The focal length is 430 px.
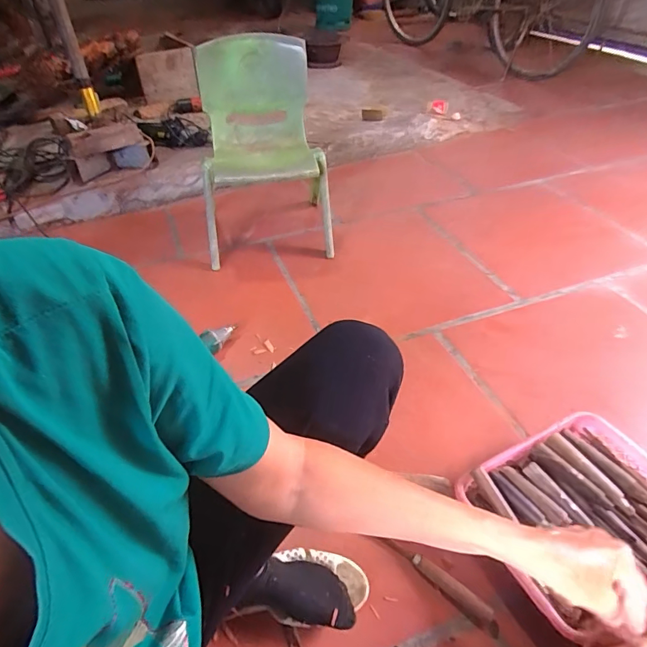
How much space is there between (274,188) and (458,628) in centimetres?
142.8

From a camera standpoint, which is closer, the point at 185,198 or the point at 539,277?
the point at 539,277

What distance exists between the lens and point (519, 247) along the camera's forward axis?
1.322 m

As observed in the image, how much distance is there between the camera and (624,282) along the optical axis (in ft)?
3.938

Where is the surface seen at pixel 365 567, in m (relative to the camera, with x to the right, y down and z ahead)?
(0.061, 0.370, 0.657)

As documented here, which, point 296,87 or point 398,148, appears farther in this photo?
point 398,148

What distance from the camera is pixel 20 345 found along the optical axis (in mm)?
191

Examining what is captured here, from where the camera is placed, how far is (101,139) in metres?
1.289

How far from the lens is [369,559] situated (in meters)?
0.664

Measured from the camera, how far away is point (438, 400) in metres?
0.897

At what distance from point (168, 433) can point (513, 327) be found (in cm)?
95.8

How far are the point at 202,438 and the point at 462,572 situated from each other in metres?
0.560

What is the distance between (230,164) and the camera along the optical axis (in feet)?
3.547

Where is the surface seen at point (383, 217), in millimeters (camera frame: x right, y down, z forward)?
(190, -349, 1406)

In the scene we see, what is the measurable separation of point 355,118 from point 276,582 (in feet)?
6.148

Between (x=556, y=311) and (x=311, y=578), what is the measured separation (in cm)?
84.6

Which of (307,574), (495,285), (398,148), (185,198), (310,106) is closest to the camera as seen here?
(307,574)

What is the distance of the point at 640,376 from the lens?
0.949 meters

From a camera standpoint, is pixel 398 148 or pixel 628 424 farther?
pixel 398 148

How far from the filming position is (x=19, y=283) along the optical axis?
19.4cm

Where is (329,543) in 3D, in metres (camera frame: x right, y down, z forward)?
(0.007, 0.341, 0.668)

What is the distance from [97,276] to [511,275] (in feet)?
4.097

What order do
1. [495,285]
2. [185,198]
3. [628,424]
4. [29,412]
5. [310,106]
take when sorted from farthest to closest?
[310,106] → [185,198] → [495,285] → [628,424] → [29,412]
